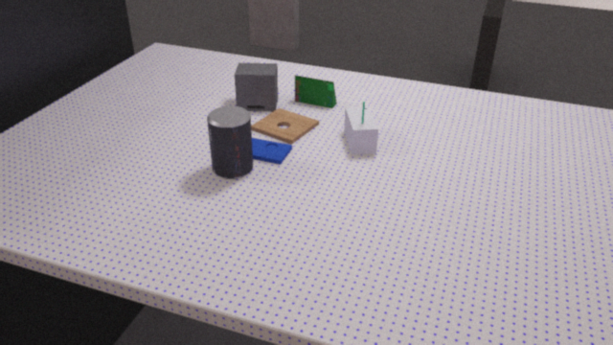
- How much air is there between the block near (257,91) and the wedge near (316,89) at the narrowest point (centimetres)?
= 3.8
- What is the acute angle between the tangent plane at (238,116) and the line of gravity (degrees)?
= 89
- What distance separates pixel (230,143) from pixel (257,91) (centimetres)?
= 26.7
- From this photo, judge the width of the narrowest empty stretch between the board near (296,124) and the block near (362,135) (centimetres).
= 5.6
